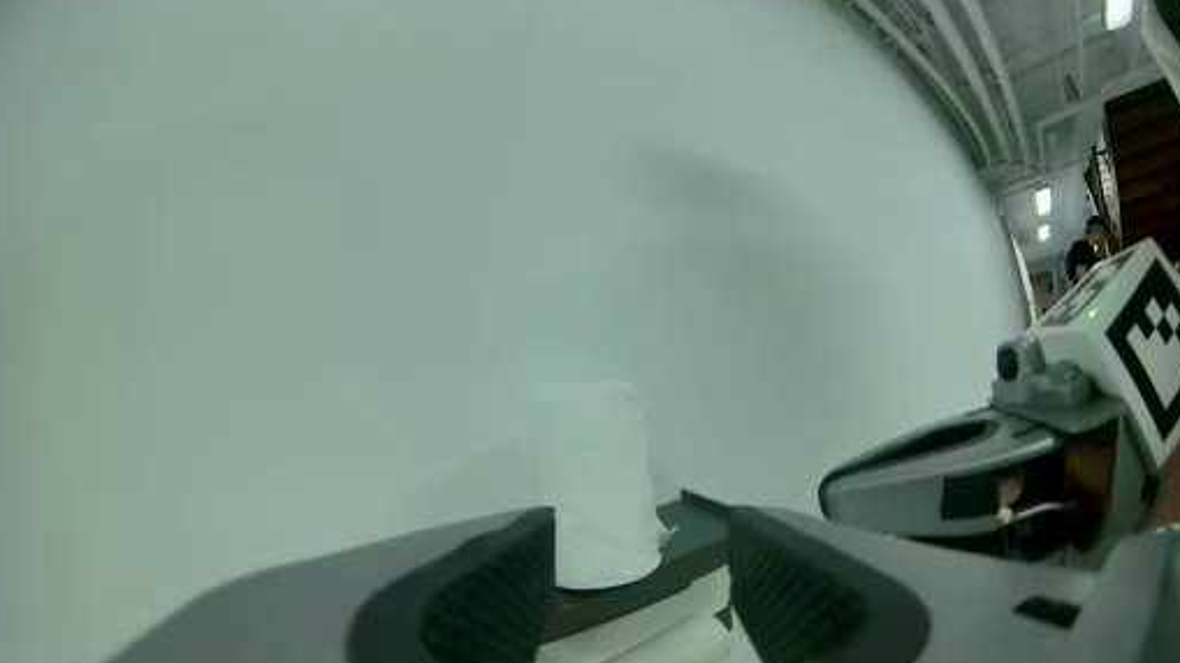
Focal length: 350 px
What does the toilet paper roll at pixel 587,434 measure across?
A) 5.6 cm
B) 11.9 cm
A
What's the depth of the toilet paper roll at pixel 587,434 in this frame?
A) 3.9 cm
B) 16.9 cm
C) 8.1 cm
B
